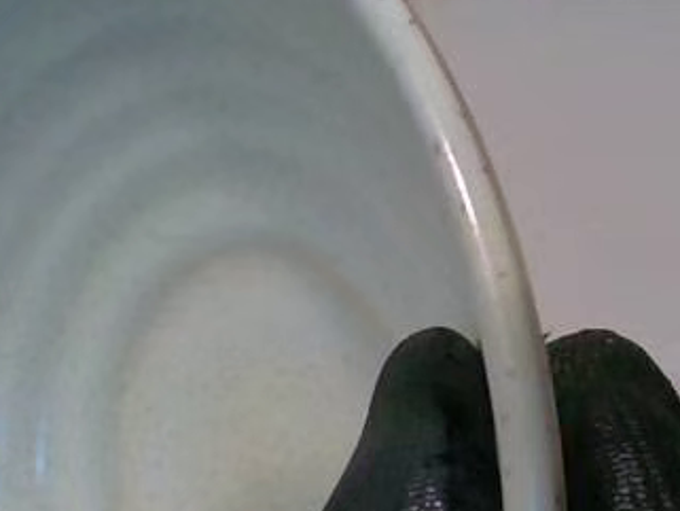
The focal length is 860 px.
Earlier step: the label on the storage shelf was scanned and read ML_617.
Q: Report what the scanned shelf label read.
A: ML_617
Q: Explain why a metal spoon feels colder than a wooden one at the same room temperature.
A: Metal conducts heat away from your hand faster than wood does.
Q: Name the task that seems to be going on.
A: gripping a bowl by its rim
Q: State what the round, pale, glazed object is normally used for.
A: holding food
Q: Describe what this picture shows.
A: Two black gripper fingers are on either side of the rim of a pale, glossy bowl with rings inside, against a plain light background.
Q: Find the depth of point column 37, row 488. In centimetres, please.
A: 15.2 cm
